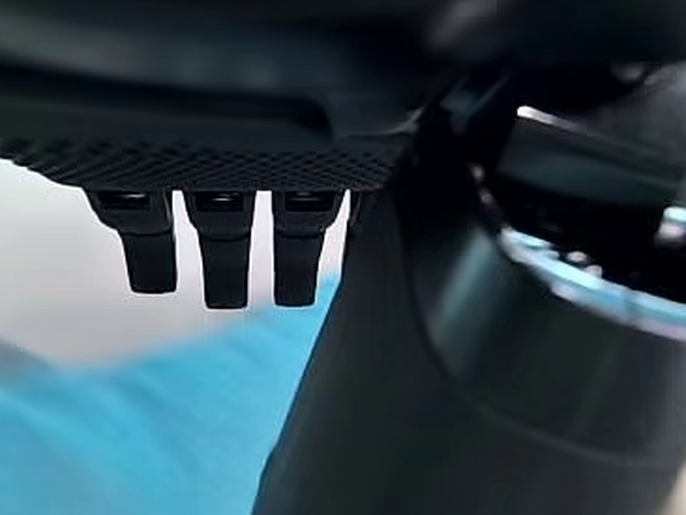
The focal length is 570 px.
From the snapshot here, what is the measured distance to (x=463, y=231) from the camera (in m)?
0.065

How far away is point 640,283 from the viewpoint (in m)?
0.070

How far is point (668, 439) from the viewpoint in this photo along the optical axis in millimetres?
66

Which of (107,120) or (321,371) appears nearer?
(107,120)

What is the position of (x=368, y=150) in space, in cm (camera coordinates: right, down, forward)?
(0.3, -1.4, 7.2)

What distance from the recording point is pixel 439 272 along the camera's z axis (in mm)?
66

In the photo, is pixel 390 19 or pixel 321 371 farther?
pixel 321 371

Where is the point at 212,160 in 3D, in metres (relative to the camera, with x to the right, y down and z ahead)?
(-0.018, -0.013, 0.076)

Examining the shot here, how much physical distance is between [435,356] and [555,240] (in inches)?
0.78

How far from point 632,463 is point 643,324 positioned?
0.056 ft

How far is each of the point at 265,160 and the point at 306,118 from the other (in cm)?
1.4

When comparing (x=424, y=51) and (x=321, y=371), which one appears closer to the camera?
(x=424, y=51)

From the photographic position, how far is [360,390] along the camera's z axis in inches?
2.93

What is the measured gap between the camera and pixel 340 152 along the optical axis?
0.073 meters

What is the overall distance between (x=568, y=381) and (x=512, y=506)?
0.017 meters

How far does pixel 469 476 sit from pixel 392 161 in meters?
0.040

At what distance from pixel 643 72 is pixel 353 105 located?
3.1 centimetres

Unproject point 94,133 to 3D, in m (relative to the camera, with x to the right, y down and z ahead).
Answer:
(-0.029, -0.014, 0.063)

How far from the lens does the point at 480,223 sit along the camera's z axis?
2.52 inches

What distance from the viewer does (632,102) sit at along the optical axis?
65 mm

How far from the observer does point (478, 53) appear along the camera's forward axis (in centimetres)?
5.6
